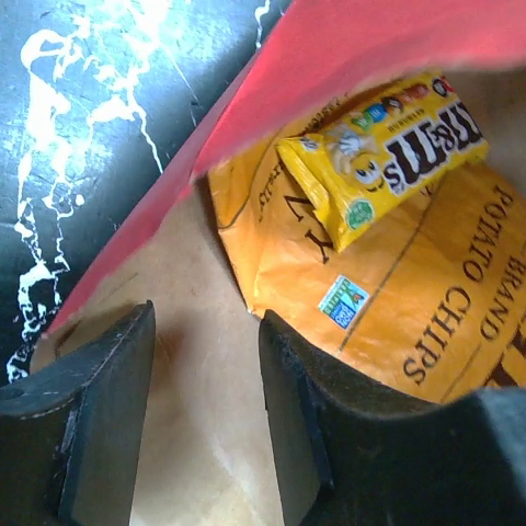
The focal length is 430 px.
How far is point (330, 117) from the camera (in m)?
0.222
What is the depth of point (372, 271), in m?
0.221
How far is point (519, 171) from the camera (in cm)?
24.2
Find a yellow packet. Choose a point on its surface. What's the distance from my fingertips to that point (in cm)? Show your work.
Where the fingertips would meet: pixel (203, 320), depth ≈ 14.9 cm
Yellow packet: pixel (403, 137), depth ≈ 21.5 cm
Ahead = object depth - fingertip depth = 21.5 - 14.9 = 6.6 cm
Right of the fingertips ≈ 10.0 cm
Down from the fingertips ≈ -8.4 cm
Distance = √(ahead² + right² + down²) = √(6.6² + 10.0² + (-8.4)²) = 14.6 cm
